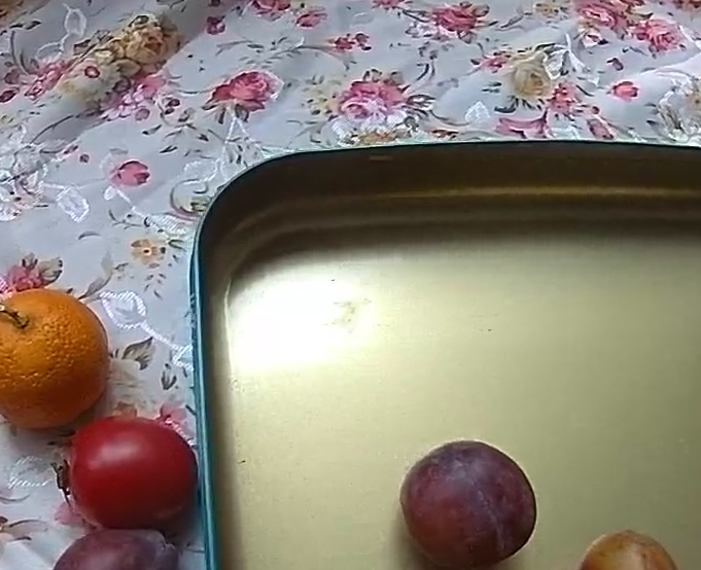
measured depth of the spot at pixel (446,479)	20 centimetres
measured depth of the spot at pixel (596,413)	24 centimetres
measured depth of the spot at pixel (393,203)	27 centimetres
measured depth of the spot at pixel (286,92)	32 centimetres
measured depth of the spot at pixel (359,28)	35 centimetres
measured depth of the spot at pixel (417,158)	26 centimetres
